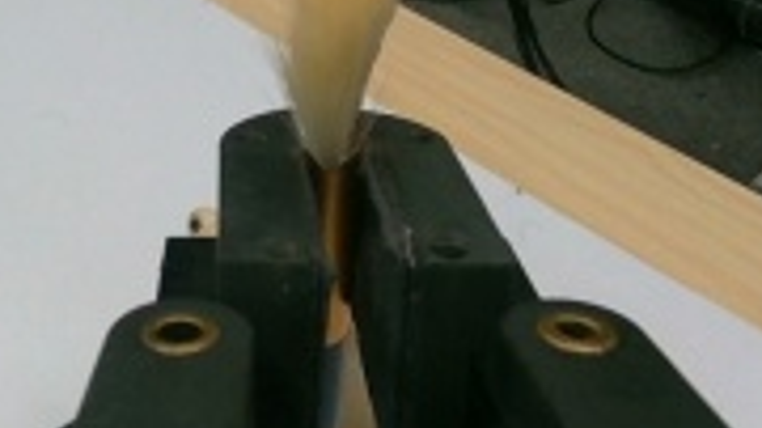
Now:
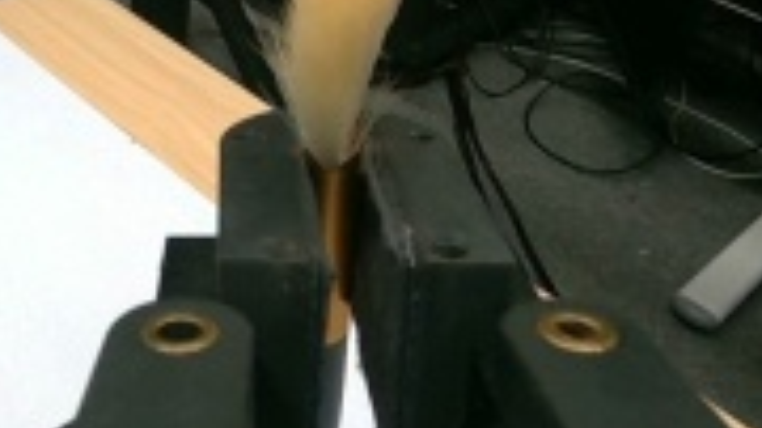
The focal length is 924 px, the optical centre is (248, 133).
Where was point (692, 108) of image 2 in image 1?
[760, 2]
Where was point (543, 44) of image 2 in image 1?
out of view
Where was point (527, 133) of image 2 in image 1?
[589, 37]
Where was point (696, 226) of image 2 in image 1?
out of view
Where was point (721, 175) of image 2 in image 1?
out of view
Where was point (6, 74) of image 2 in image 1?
out of view
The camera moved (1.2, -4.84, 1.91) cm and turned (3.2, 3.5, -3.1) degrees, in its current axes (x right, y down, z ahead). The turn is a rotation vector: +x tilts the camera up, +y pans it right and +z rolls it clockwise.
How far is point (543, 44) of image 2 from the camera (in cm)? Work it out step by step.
Match in image 1: out of view, so can't triangulate
Depth: about 191.4 cm
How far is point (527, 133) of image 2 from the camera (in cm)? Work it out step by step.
Match in image 1: (589, 37)
Lens distortion: small
With the camera's turn undone = (589, 37) rotated by (-3.2, -3.5, 3.1) degrees = (528, 107)
Shift in y = 107 - 133 = -26 px
Pixels from centre = 107 - 133 = -26 px
Depth = (focal length * move down - pixels from centre * move ahead) / shift = (924 * (-4.84) - (-26) * 1.91) / (-26) = (-4472.16 - (-49.66)) / (-26) = -4422.5 / (-26) = 170.1 cm
